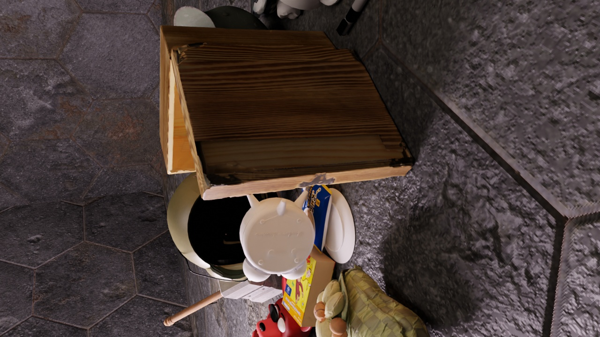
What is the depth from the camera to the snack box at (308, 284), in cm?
81.2
